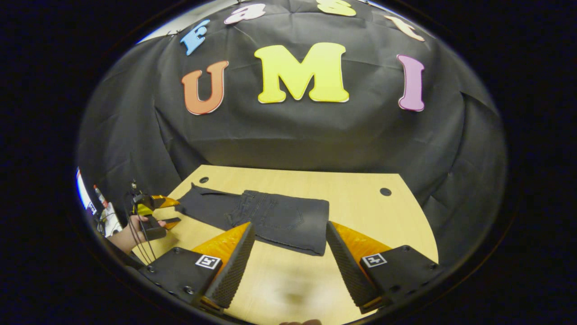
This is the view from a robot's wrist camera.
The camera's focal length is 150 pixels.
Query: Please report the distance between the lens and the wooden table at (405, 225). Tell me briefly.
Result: Depth: 0.345 metres.
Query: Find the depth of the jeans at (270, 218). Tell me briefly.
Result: That's 0.427 metres.
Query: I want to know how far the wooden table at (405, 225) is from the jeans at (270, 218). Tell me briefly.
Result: Around 0.478 metres, point to point.
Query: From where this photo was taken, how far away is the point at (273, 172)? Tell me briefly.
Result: The depth is 0.711 metres.
